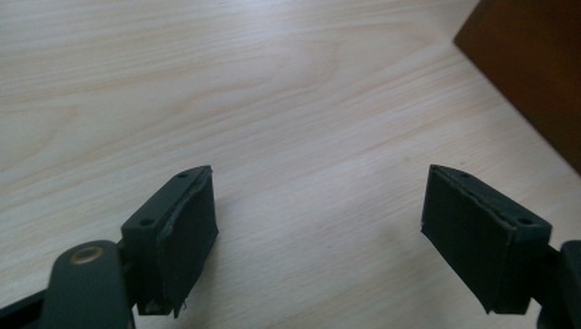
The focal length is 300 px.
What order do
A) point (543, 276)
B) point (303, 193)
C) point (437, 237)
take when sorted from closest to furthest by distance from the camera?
point (543, 276), point (437, 237), point (303, 193)

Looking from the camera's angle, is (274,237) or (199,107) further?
(199,107)

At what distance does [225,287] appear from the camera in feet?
0.320

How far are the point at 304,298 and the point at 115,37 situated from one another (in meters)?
0.145

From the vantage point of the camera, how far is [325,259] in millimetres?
105

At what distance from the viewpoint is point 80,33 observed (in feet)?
0.464

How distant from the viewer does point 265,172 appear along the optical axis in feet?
0.389

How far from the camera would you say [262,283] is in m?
0.099

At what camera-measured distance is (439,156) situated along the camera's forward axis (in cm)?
13.1

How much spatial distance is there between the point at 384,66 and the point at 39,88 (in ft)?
0.522

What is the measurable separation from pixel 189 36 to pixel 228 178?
0.082 m

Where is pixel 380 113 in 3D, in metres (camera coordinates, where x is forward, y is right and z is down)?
(0.139, 0.043, -0.024)

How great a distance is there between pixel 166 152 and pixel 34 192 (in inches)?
1.83

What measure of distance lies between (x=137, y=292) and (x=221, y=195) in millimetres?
53

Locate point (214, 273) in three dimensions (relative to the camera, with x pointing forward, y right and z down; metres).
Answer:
(0.099, -0.025, 0.037)

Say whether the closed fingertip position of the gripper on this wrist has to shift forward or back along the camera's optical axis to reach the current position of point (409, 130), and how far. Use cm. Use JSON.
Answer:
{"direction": "forward", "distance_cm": 2.3}

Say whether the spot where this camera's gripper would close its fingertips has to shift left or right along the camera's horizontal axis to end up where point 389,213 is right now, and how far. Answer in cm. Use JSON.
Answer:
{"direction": "right", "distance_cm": 2.9}

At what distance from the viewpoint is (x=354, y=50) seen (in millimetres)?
156

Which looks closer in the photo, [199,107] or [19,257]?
[19,257]

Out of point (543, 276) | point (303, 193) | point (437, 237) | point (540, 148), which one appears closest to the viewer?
point (543, 276)

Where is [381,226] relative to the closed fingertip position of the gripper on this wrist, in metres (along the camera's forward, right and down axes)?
(0.001, 0.025, 0.017)

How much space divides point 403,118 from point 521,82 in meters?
0.060

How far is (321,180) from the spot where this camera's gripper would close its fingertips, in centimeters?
0.7

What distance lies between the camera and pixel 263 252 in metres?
0.104

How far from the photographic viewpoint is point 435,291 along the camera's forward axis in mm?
104

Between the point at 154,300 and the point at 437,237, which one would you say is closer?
the point at 154,300

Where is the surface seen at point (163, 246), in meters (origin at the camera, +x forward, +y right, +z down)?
(0.061, -0.026, 0.017)
